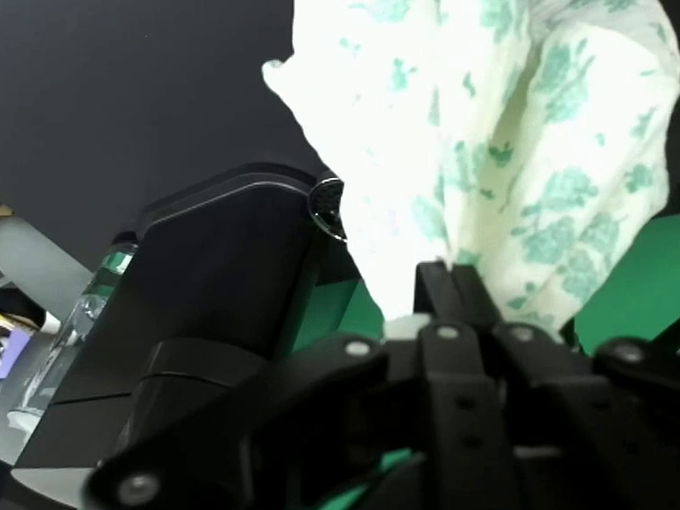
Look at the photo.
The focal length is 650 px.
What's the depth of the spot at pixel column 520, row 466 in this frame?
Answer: 9.4 cm
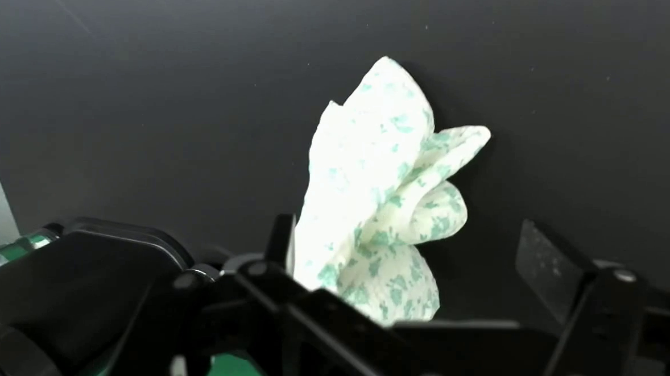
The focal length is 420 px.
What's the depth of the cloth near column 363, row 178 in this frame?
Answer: 27.4 cm
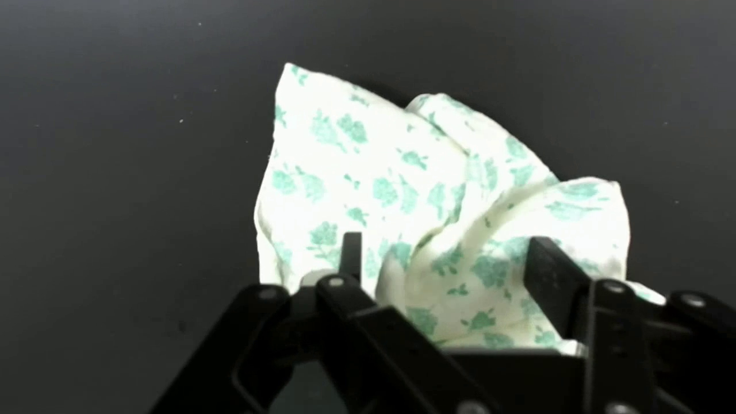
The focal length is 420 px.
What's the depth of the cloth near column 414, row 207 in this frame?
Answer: 17.2 cm
